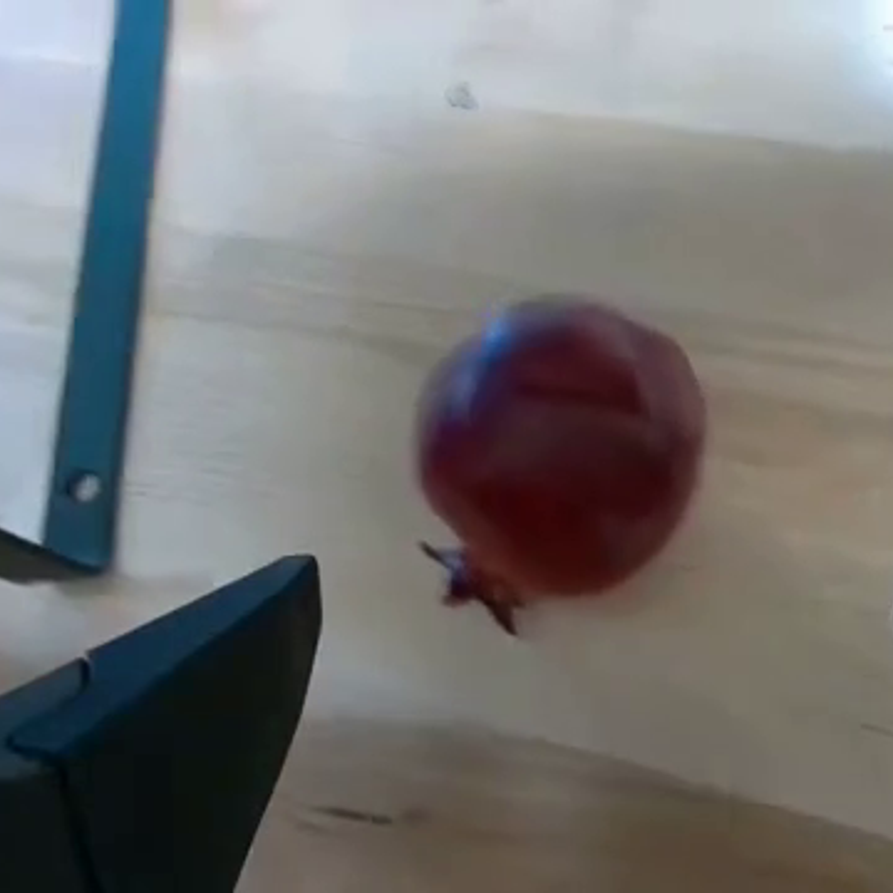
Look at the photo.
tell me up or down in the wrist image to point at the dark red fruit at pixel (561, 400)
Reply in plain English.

Up, as the camera sees it.

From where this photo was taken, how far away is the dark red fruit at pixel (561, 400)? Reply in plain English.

Approximately 118 millimetres.

